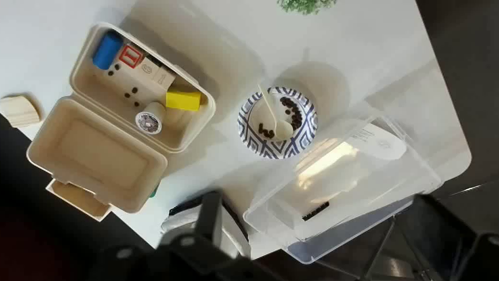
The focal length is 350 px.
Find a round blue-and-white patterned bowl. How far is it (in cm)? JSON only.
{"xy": [274, 150], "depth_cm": 70.4}
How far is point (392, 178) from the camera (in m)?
0.759
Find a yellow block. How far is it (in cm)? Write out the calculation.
Position in the image: (185, 101)
Endpoints: (166, 99), (200, 101)
Size in pixels = √((200 - 166)² + (101 - 99)²) = 34 px
Actual size ≈ 6.1 cm
Depth = focal length × actual size / size in pixels = 350 × 6.1 / 34 = 62.8 cm
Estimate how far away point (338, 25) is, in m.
0.584
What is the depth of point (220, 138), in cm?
72.2
